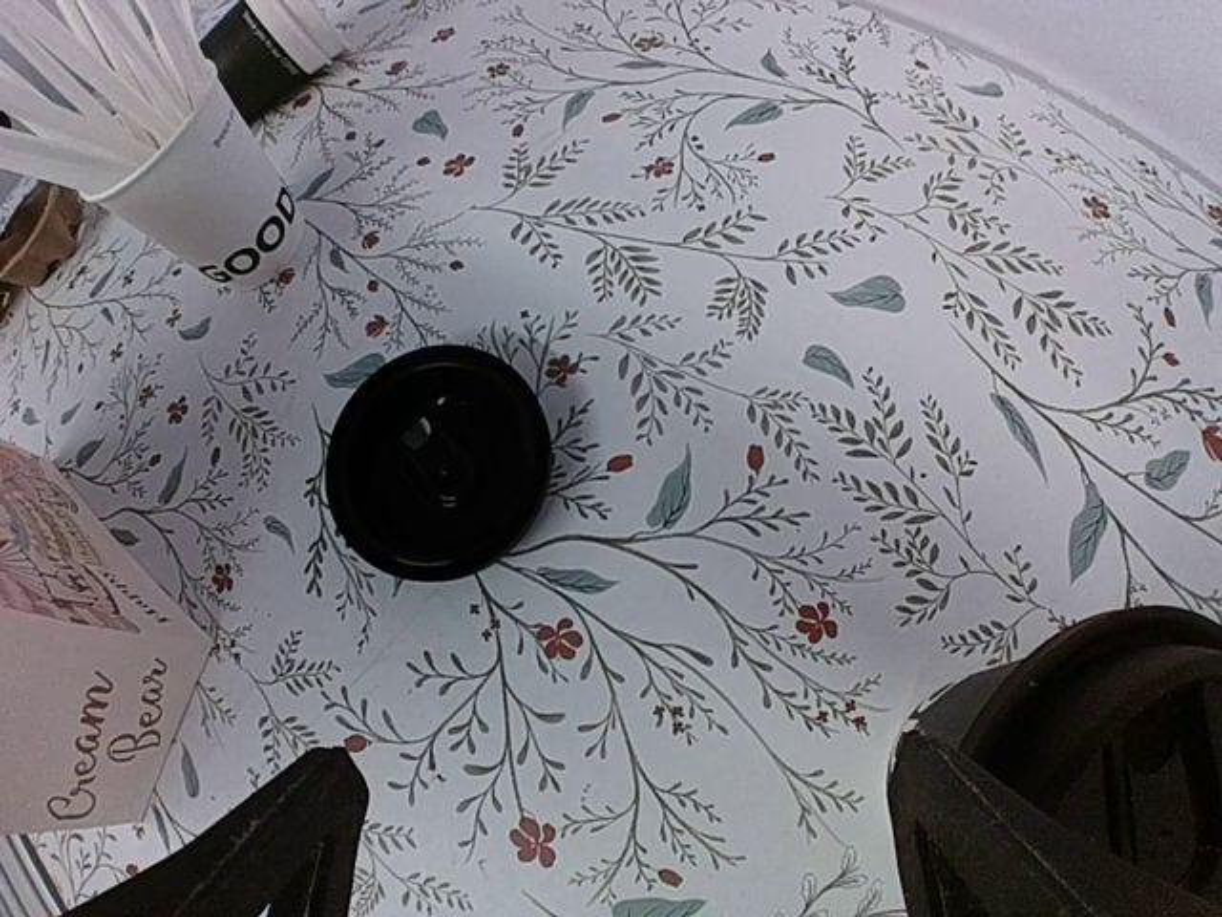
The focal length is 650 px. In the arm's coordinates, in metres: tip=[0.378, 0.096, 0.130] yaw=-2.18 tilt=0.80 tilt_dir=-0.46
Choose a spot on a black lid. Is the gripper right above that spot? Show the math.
Black lid: at (440, 457)
Going straight down, the gripper lands at: (678, 729)
Offset right in the image: about -0.087 m
Offset up in the image: about 0.103 m
Image right, in the arm's axes = (cos(yaw), sin(yaw)) = (cos(-2.18), sin(-2.18)) = (-0.572, -0.820)
Image up, in the arm's axes = (-sin(yaw), cos(yaw)) = (0.820, -0.572)
Move = offset right * image right + offset up * image up = -0.087 * (-0.572, -0.820) + 0.103 * (0.820, -0.572) = (0.134, 0.012) m
Target = tip + move = (0.378, 0.096) + (0.134, 0.012) = (0.512, 0.108) m
Distance to move = sqrt(0.134^2 + 0.012^2) = 0.135 m
Lined up (within 0.02 m)? 0.135 >= 0.02, so no
